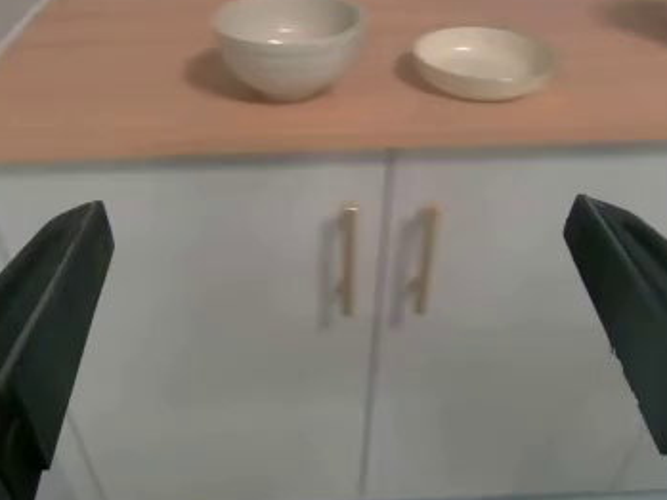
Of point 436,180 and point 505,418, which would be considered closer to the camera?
point 436,180

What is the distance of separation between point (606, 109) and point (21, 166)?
528 mm

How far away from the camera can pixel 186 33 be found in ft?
2.365

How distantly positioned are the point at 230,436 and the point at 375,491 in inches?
10.53

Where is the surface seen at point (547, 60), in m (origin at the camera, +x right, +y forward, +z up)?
(0.212, 0.624, 0.189)

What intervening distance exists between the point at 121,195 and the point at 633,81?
1.705 ft

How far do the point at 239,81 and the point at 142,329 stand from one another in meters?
0.288

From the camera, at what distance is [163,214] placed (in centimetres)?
57.3

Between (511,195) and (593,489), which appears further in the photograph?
(593,489)

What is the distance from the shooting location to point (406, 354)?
735 mm

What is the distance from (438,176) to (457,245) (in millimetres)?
89

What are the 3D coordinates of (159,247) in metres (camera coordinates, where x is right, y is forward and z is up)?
(-0.170, 0.599, 0.003)

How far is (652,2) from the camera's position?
32.88 inches

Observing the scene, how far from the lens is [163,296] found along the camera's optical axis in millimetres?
644

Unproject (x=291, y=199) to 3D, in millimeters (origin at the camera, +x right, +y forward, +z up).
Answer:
(-39, 577, 48)

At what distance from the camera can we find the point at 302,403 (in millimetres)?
784

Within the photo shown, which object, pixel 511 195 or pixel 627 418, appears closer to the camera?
pixel 511 195

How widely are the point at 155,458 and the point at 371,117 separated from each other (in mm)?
587

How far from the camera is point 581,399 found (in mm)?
810

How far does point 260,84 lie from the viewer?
0.553 meters

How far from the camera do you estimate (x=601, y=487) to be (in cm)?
95.3
